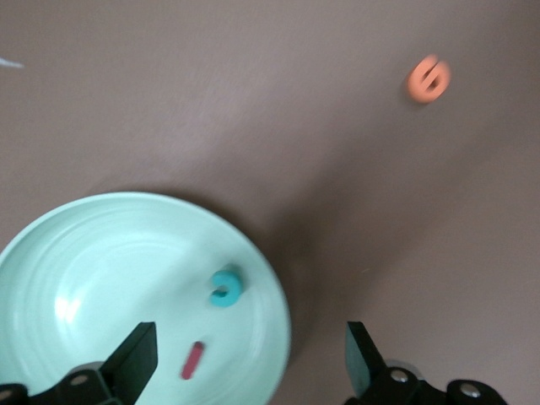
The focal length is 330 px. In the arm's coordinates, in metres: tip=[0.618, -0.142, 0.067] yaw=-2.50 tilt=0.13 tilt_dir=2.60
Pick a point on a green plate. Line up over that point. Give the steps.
Green plate: pixel (111, 261)
Where the gripper would land: (253, 279)
Error right in the image ≈ -0.097 m
Error up in the image ≈ 0.014 m
Image right, in the arm's axes = (cos(yaw), sin(yaw)) = (cos(-2.50), sin(-2.50)) = (-0.801, -0.598)
Image up, in the arm's axes = (-sin(yaw), cos(yaw)) = (0.598, -0.801)
Move = error right · image right + error up · image up = -0.097 · (-0.801, -0.598) + 0.014 · (0.598, -0.801) = (0.086, 0.047) m
Target = tip + move = (0.618, -0.142) + (0.086, 0.047) = (0.704, -0.095) m
Distance to move = √(0.086² + 0.047²) = 0.098 m
Already lined up (within 0.02 m)? 0.098 ≥ 0.02, so no
